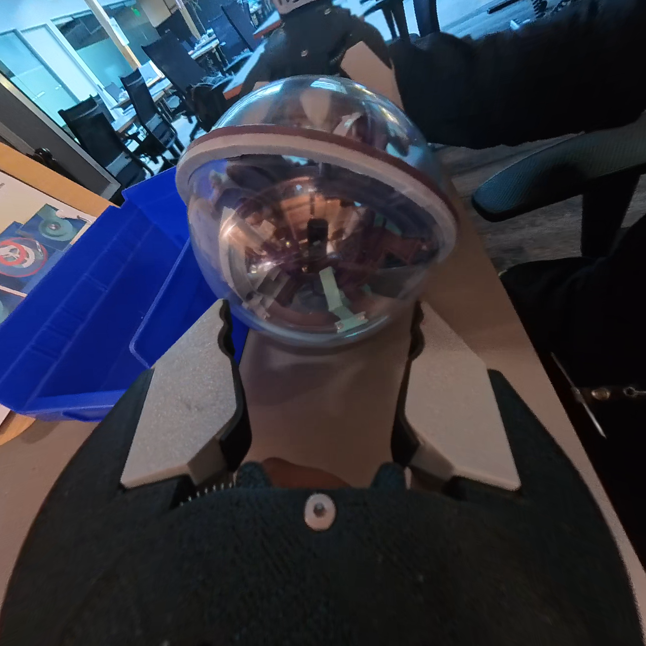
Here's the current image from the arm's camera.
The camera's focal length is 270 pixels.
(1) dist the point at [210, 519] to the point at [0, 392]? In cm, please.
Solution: Approximately 33.0 cm.
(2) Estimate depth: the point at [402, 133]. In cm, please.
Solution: The camera is 11.0 cm from the point at [402, 133].
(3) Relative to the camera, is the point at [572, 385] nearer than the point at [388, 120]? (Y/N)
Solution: N
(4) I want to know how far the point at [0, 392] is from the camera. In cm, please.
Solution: Roughly 24.1 cm from the viewpoint.
